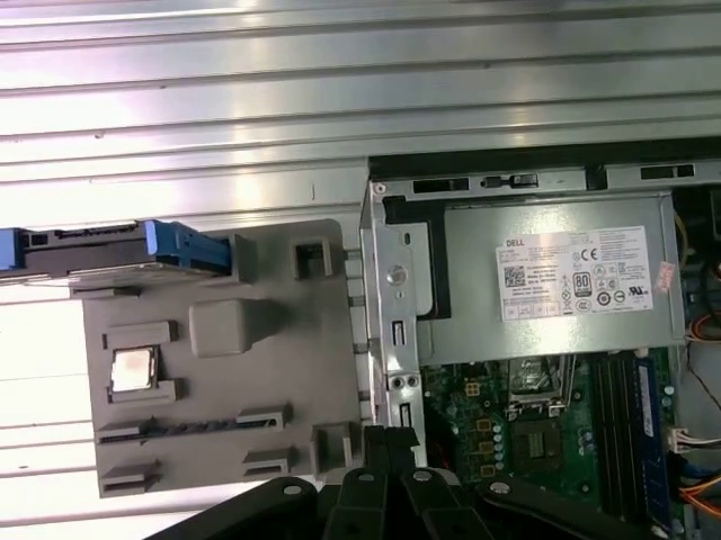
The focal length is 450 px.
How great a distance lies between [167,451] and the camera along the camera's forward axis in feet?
1.183

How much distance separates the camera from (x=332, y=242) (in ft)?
1.222

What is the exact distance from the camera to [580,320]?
0.221 m

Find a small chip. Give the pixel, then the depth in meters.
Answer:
(134, 372), 0.353 meters

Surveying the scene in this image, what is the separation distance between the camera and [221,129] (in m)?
0.381

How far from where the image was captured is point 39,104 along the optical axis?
0.379m

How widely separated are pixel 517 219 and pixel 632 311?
7.4cm

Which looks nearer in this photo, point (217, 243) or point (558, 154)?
point (558, 154)

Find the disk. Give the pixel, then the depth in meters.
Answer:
(103,249), 0.221 meters

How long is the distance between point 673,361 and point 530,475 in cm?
15.4

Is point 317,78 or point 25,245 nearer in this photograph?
point 25,245

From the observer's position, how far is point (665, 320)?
222 mm

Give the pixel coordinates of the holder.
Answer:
[225,360]

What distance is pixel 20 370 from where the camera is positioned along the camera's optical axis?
0.369 meters

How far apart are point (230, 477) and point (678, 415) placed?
14.68 inches

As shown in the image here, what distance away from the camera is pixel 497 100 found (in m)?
0.388

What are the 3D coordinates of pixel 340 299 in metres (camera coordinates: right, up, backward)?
(-0.015, -0.019, -0.371)

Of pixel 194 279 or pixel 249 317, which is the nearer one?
pixel 249 317

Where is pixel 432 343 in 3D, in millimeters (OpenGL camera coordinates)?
(36, -33, -218)

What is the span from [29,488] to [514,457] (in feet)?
1.308
